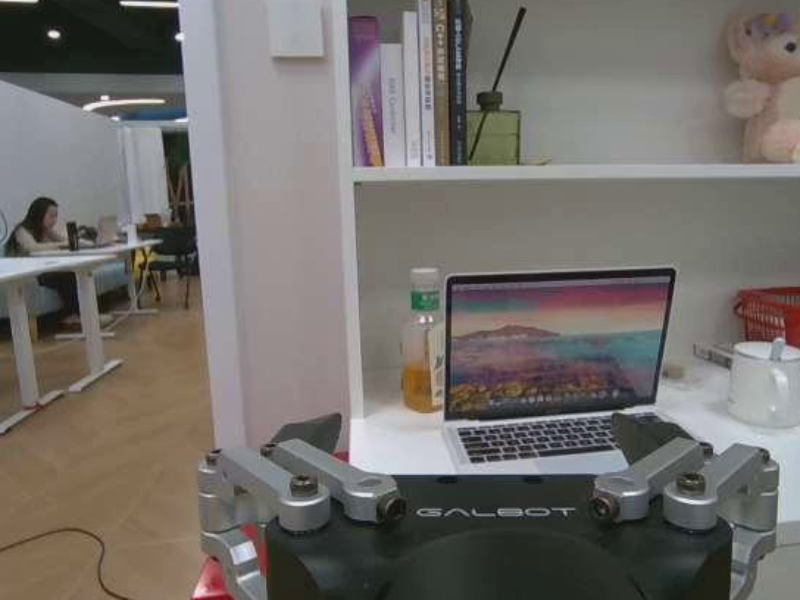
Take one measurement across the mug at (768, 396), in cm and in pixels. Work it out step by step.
Physical span ≈ 11.0 cm
Endpoints: (766, 425), (772, 343)
Apparent span = √((772 − 766)² + (425 − 343)²) = 82 px
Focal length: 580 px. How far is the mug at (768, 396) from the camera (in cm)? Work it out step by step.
Distance = focal length × physical span ÷ apparent span = 580 × 11.0 ÷ 82 = 77.8 cm
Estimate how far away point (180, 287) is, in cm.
655.9
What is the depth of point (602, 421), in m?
0.76
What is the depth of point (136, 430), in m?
2.71
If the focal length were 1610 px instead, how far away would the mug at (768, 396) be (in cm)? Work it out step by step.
Distance = focal length × physical span ÷ apparent span = 1610 × 11.0 ÷ 82 = 216.0 cm
